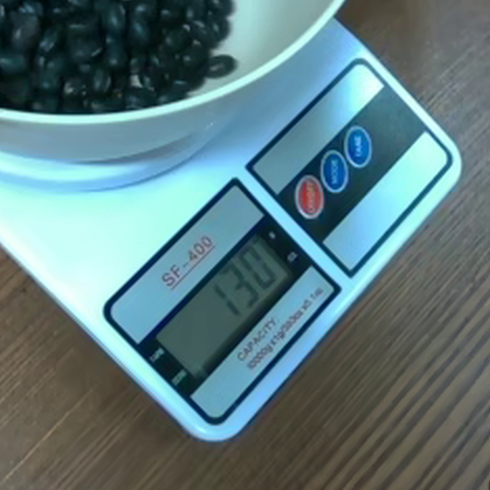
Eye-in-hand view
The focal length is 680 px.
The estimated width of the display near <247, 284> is 2 cm.
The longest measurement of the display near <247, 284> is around 5 cm.
